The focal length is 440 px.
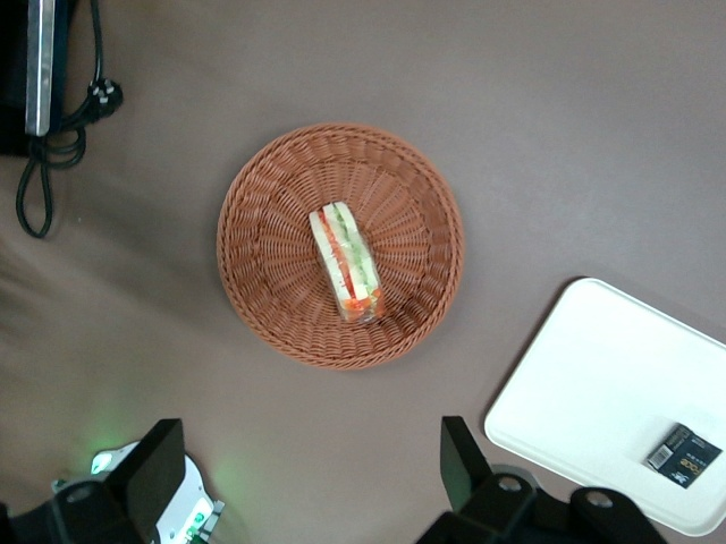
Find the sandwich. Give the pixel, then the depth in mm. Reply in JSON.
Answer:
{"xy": [348, 257], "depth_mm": 482}

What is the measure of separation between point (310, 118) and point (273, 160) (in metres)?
0.078

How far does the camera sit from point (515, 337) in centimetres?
59.3

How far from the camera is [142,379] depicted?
2.065ft

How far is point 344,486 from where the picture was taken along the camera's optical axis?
651 mm

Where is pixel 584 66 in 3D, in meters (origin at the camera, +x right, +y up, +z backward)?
(0.260, 0.252, -0.520)

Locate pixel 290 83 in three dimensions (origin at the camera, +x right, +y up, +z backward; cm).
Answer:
(-9.2, 23.9, -53.9)

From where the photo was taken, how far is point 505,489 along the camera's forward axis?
104mm

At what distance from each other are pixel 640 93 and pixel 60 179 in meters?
0.738

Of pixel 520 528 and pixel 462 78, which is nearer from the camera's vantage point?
pixel 520 528

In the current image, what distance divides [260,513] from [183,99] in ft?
1.969

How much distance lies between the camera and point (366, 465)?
0.643m

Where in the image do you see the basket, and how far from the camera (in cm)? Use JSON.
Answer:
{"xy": [260, 244], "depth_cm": 56.8}

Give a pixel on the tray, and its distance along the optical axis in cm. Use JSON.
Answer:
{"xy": [590, 413], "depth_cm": 60.8}

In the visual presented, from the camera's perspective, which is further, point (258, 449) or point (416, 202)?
point (258, 449)

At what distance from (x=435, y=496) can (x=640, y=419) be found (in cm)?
30.9

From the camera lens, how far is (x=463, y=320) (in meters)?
0.592

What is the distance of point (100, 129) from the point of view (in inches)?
22.05

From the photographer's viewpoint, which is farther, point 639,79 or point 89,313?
point 89,313

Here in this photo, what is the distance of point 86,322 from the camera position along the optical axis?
61.5 cm
